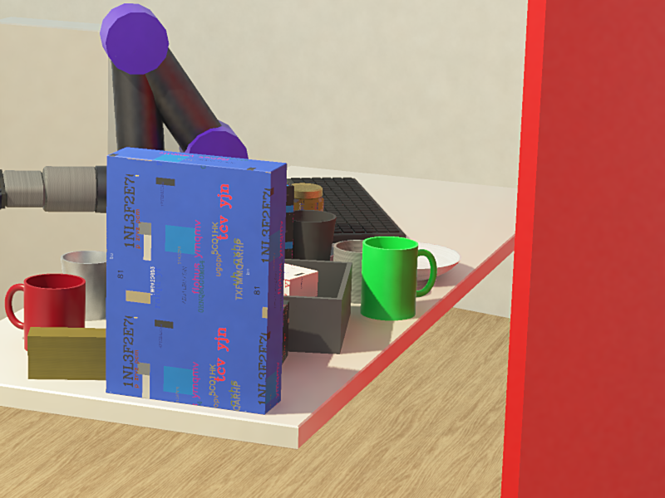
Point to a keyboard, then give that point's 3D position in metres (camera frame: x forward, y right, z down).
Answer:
(352,209), at (3.440, 0.034, -0.067)

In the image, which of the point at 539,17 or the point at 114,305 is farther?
the point at 114,305

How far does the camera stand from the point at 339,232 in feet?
10.770

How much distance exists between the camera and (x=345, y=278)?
2771 mm

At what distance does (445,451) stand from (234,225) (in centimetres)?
261.3

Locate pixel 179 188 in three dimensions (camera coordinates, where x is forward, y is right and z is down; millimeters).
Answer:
(2402, -181, -71)

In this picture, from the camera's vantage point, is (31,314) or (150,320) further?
(31,314)

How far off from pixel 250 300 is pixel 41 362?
306 mm

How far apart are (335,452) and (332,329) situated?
7.358ft

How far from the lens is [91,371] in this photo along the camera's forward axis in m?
2.540

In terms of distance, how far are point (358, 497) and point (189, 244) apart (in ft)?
7.451

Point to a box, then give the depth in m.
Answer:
(195, 279), 2.421 m

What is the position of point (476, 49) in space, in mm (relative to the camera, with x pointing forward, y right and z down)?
(5971, 423, -587)

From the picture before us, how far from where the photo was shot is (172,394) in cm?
246.6

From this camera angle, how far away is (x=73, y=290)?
8.617ft

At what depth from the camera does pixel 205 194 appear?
7.851 feet

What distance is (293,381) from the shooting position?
2.564m

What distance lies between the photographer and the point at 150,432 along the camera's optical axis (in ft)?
16.368

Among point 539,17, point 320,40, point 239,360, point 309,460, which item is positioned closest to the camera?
point 539,17
